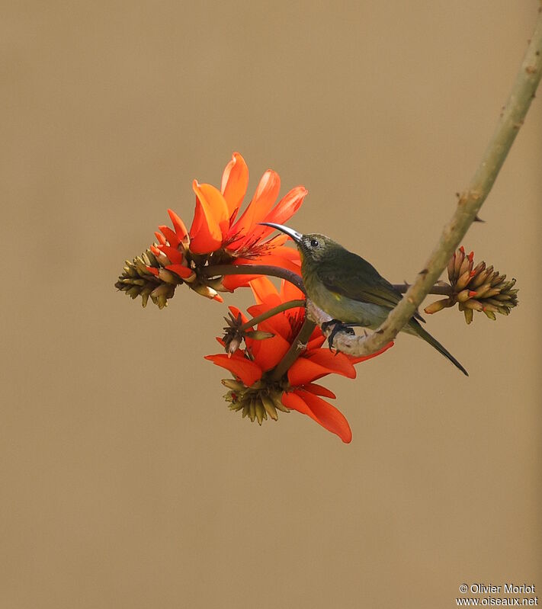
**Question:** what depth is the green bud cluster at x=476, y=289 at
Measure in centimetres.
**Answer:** About 52 cm.

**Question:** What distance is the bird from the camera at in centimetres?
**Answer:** About 56 cm.

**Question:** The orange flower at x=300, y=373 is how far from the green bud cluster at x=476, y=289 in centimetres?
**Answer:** About 8 cm.

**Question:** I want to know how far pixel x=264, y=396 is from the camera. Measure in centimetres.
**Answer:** About 55 cm.

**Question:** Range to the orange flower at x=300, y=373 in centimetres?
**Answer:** About 54 cm.

